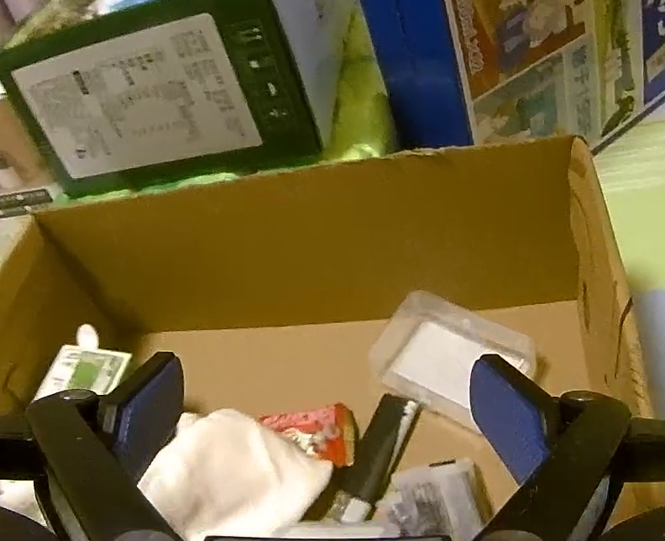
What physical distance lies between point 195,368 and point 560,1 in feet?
1.129

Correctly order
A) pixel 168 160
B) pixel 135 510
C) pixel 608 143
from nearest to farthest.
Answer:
1. pixel 135 510
2. pixel 168 160
3. pixel 608 143

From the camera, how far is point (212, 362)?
0.422 m

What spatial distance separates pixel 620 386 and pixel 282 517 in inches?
7.21

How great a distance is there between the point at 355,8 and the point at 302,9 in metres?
0.161

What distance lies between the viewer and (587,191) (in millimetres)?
267

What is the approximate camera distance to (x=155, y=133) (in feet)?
1.253

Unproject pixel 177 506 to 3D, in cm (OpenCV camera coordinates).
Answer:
(-8.2, 12.7, 31.2)

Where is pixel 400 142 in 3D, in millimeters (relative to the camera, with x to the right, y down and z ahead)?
(50, -93, 450)

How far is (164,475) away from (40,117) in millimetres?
245

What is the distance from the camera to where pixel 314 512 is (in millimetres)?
324

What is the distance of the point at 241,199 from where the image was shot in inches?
13.42

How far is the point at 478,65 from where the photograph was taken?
1.151 ft

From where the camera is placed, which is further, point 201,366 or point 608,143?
point 608,143

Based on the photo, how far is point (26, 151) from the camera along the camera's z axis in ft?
1.456

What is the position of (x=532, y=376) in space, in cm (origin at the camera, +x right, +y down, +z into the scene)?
(11.5, 6.3, 34.7)

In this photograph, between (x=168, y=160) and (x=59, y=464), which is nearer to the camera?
(x=59, y=464)

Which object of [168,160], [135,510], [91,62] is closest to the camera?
[135,510]

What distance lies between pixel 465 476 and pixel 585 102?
27.9 centimetres

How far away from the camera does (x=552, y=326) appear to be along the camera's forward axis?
0.368 meters

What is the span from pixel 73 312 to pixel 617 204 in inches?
15.40

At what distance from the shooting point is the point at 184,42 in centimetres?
33.2

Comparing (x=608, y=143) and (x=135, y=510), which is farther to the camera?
(x=608, y=143)
